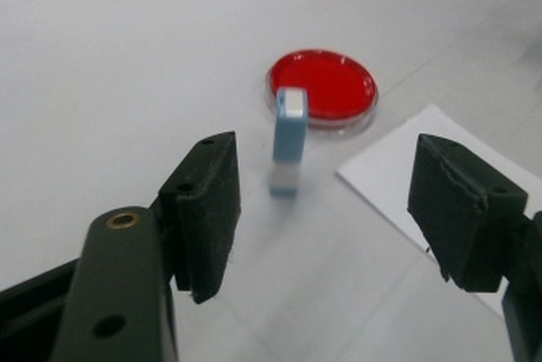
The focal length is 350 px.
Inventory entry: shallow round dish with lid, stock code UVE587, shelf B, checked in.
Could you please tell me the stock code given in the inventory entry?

The stock code given in the entry is UVE587.

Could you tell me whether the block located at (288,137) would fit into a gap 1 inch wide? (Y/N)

Y.

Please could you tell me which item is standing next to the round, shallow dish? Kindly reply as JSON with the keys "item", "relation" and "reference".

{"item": "small blue and white block-like object", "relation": "next to", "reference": "round, shallow dish"}

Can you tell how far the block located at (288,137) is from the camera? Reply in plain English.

The block located at (288,137) lies at roughly 6.5 inches from the camera.

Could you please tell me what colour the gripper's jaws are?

The gripper's jaws are black.

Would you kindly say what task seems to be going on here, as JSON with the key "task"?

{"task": "The open gripper seems to be approaching a small upright object, perhaps to pick it up."}

